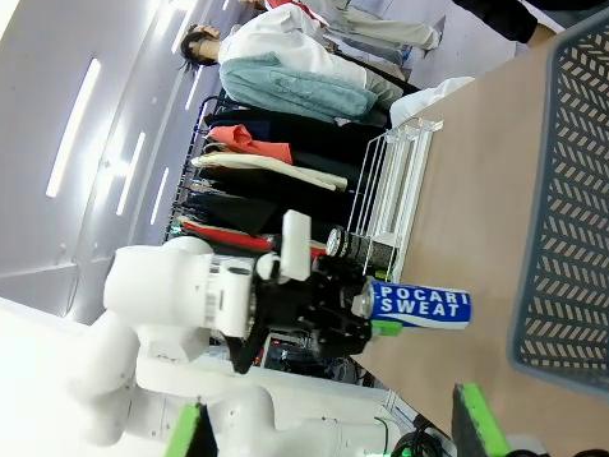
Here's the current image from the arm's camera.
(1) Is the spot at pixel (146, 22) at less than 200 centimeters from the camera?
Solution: no
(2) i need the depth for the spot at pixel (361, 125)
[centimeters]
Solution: 168 centimeters
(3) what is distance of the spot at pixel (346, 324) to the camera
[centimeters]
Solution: 55 centimeters
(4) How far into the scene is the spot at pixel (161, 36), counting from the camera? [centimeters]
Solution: 420 centimeters
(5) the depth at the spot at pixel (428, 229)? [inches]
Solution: 33 inches
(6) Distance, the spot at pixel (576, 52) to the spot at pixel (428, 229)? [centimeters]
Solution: 50 centimeters
